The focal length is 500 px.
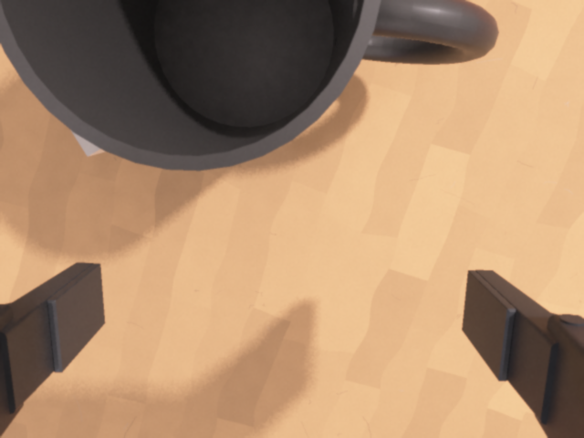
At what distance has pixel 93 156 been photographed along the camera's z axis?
20.6 centimetres

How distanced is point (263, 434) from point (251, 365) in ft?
0.12

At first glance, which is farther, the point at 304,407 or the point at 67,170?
the point at 304,407

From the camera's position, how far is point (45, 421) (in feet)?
0.78

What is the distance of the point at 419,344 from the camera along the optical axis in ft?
0.73

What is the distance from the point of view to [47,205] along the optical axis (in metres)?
0.21

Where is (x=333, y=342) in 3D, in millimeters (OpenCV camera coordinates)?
(19, 56, 224)

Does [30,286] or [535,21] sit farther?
[30,286]

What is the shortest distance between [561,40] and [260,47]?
11.7cm

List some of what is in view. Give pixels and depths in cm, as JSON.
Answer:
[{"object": "mug", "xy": [218, 66], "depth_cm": 19.3}]

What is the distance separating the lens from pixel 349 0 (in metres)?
0.13

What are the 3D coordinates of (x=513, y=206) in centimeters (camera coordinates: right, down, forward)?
(9.3, -0.5, 20.8)

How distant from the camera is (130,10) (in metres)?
0.16

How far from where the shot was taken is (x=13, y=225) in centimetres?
21.4

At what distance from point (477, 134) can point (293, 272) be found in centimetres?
9.6

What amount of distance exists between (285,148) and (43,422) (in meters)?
0.17

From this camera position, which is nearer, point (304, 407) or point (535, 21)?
point (535, 21)

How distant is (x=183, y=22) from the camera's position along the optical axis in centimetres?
18.9
